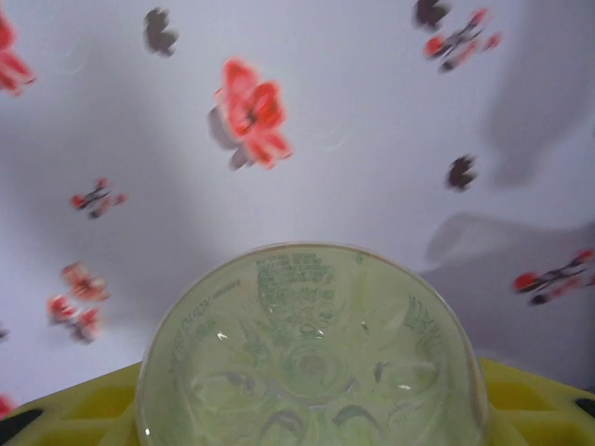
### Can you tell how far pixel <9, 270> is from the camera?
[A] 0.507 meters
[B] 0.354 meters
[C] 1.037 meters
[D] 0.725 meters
A

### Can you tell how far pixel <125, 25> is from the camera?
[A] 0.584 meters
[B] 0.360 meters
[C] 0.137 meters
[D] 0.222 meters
B

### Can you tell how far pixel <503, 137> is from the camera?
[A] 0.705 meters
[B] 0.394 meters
B

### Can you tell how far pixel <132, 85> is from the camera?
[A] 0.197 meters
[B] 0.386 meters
B

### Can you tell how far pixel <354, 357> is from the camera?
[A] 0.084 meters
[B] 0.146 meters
A

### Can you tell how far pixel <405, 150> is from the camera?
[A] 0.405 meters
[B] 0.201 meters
A

